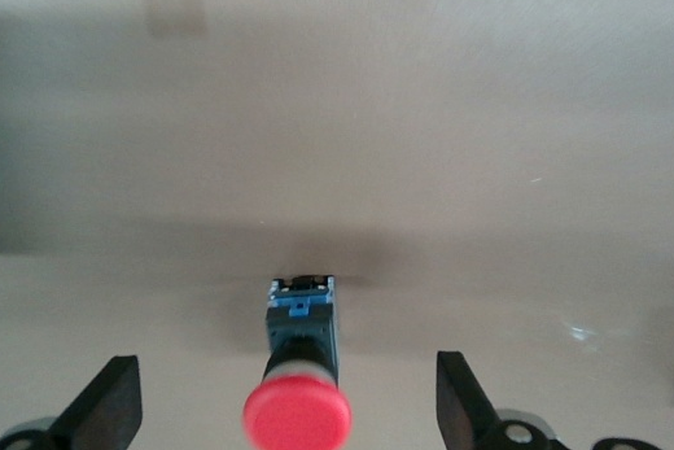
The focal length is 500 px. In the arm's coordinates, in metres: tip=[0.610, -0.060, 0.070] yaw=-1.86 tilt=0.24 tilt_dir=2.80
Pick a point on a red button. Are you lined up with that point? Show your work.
Red button: pixel (297, 416)
Going straight down, the gripper lands at: (303, 248)
Gap right in the picture ~ 0.000 m
Gap up in the picture ~ -0.030 m
Picture right, in the arm's axes = (cos(yaw), sin(yaw)) = (cos(-1.86), sin(-1.86)) = (-0.285, -0.958)
Picture up, in the arm's axes = (-sin(yaw), cos(yaw)) = (0.958, -0.285)
Move = gap right * picture right + gap up * picture up = 0.000 * (-0.285, -0.958) + (-0.030) * (0.958, -0.285) = (-0.029, 0.009) m
Target = tip + move = (0.610, -0.060) + (-0.029, 0.009) = (0.581, -0.051) m
Length of the move = sqrt((-0.029)**2 + 0.009**2) = 0.030 m
Lined up (within 0.02 m)? 0.030 >= 0.02, so no
